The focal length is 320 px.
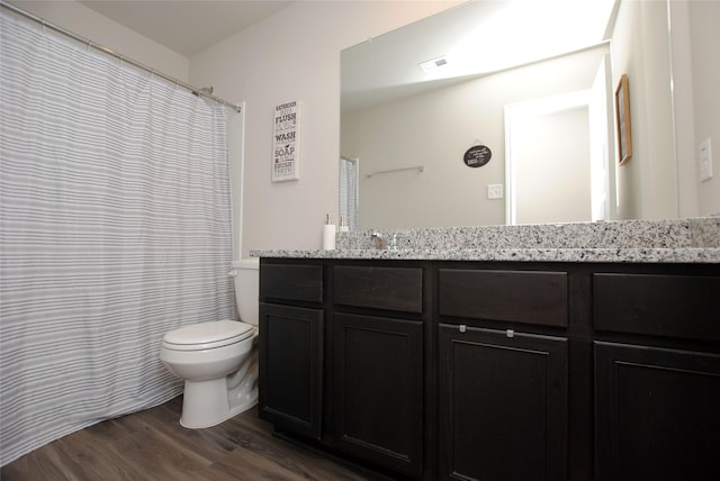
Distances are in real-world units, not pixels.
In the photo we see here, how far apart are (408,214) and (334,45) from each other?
1141mm

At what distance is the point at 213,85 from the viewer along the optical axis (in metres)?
2.58

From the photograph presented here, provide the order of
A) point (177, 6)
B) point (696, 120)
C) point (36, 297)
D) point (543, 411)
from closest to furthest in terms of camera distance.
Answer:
point (543, 411), point (696, 120), point (36, 297), point (177, 6)

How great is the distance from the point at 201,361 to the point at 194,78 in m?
2.41

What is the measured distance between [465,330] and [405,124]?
113 centimetres

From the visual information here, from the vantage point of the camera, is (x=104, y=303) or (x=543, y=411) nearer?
(x=543, y=411)

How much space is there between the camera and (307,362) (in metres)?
1.29

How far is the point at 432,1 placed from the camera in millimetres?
1602

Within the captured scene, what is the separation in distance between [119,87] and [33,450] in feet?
5.80

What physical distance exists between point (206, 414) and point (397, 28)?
7.18 feet

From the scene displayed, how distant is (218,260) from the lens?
7.16 feet

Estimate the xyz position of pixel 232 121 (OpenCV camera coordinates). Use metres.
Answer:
(-0.95, -0.88, 2.39)

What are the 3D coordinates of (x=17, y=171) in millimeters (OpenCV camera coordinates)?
(-1480, -299, 1386)

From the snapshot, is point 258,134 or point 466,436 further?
point 258,134

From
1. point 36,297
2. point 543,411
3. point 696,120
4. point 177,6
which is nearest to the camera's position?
point 543,411

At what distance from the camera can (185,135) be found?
2.03m

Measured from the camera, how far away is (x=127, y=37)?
7.72 feet

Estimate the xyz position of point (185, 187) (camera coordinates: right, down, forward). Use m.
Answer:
(-1.10, -0.34, 2.02)

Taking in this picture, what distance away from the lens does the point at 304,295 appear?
1322mm

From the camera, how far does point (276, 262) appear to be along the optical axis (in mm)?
1441

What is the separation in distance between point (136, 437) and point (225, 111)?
2010mm

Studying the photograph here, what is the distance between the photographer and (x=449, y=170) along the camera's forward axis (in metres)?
1.55

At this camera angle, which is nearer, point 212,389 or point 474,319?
point 474,319
